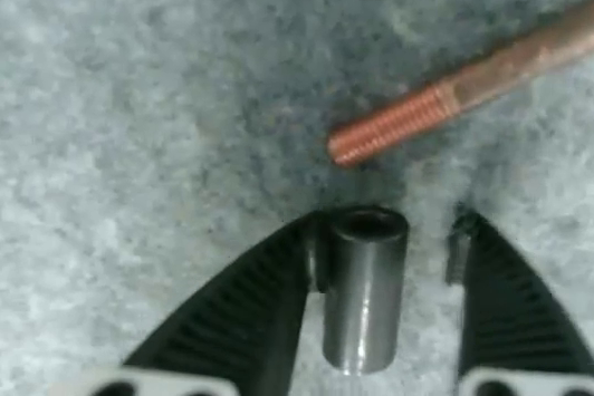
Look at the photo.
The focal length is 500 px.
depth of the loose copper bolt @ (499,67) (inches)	4
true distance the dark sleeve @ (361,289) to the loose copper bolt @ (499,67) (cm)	5
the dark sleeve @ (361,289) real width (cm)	2
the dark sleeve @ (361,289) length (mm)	37
